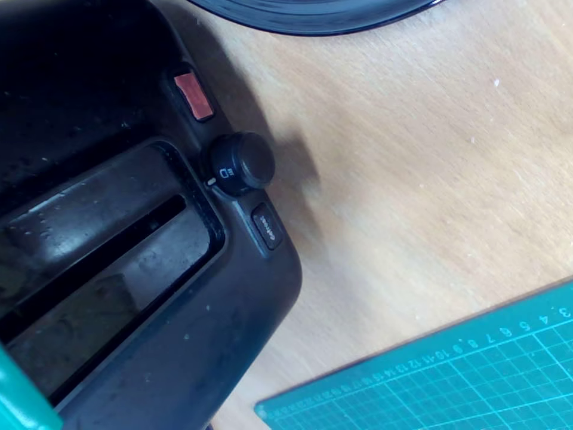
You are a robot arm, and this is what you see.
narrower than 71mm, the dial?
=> Yes.
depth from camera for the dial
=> 247mm.
